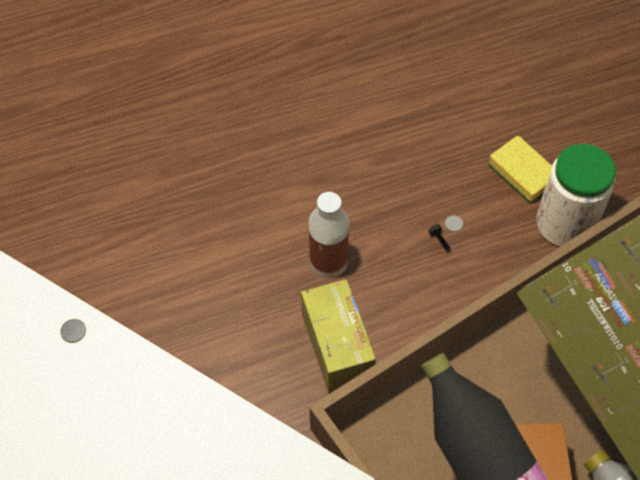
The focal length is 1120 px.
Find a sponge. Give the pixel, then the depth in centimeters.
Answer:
(521, 168), 160.0 centimeters

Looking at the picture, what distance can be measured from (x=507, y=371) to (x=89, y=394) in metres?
0.67

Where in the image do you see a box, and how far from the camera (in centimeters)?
(336, 333), 142.3 centimeters

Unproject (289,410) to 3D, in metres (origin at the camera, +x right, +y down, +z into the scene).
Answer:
(-0.039, 0.220, 1.445)

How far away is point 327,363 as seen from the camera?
1402 millimetres

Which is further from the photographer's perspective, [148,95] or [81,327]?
[148,95]

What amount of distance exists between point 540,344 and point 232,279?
0.42 meters

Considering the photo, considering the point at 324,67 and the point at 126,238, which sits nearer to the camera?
the point at 126,238

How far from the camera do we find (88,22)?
1.77 m

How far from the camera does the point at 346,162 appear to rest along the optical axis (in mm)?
1638

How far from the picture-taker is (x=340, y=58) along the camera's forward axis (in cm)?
173.6

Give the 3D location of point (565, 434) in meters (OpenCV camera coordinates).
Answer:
(0.312, 0.247, 1.425)

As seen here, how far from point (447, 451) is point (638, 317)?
265 millimetres

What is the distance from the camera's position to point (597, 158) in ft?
4.81

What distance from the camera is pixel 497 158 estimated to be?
5.278 feet

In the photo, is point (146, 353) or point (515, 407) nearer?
point (146, 353)

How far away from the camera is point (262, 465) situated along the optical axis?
937 millimetres

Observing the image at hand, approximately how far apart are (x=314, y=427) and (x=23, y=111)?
26.56 inches

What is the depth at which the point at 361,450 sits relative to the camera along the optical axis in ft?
4.64
